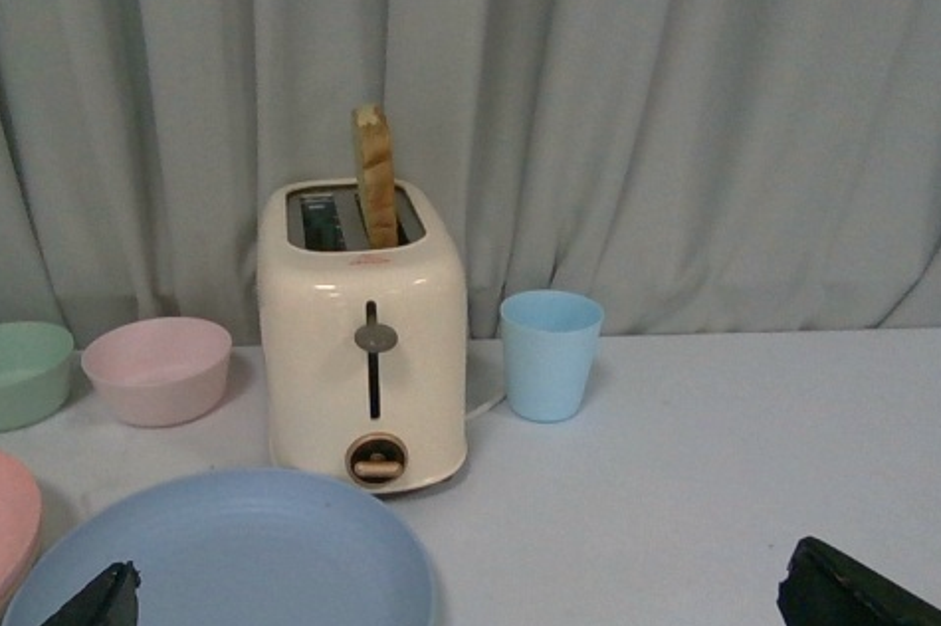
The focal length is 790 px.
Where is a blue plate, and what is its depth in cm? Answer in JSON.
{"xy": [286, 589], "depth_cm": 45.8}
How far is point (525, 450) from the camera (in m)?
0.580
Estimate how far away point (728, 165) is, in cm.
63.9
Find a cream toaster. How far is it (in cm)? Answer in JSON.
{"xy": [365, 325], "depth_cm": 45.2}
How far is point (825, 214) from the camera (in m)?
0.657
